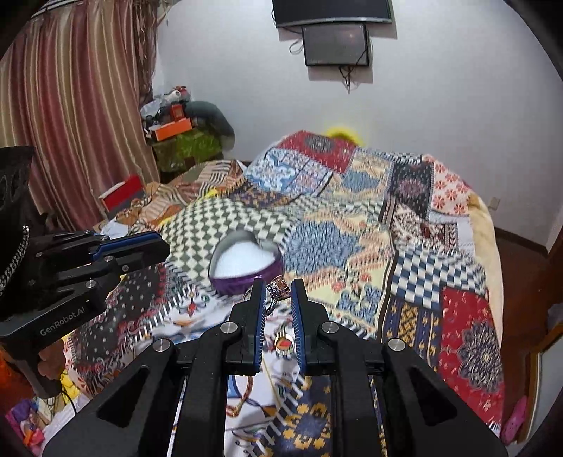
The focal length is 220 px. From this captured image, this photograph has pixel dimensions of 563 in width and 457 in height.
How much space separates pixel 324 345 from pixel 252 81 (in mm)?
1706

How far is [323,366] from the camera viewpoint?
0.064 m

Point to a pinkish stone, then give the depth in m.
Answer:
[279,288], 0.254 m

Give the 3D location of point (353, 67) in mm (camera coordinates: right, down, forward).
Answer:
(476, -996, 966)

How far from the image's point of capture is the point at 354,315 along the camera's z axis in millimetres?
209

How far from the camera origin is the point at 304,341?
2.88 inches

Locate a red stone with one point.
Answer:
(284,343)

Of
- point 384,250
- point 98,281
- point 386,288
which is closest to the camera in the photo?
point 98,281

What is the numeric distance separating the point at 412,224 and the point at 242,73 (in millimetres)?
1573

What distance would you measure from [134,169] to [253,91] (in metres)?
1.183

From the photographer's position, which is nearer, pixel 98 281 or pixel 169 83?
pixel 98 281

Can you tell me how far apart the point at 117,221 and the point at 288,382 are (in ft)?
3.189

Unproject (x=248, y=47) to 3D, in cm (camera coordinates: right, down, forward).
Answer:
(-18.2, -133.2, 113.6)

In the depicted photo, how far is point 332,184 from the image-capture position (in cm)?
59.6

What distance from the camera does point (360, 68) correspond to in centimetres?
95.3

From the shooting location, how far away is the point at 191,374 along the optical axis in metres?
0.053

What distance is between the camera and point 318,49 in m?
0.928

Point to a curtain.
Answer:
[70, 123]

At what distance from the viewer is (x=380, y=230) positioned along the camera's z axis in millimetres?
324

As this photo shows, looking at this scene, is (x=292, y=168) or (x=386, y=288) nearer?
(x=386, y=288)
